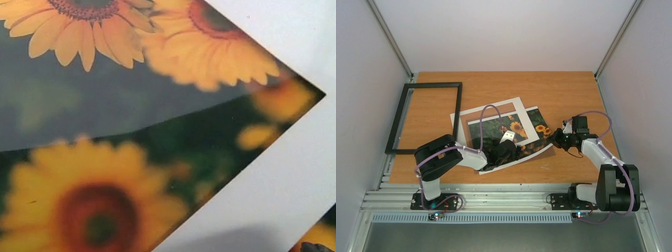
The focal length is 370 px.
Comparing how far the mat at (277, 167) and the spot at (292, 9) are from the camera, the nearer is the mat at (277, 167).
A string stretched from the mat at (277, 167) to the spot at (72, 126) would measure 7 centimeters.
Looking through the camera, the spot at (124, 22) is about 14 centimeters away.
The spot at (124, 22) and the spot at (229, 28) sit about 4 centimeters from each other.
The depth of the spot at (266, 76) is 15 centimeters.
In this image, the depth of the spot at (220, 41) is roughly 15 centimeters.
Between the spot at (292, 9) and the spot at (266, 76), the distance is 4 centimeters.
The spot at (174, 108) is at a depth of 13 centimeters.
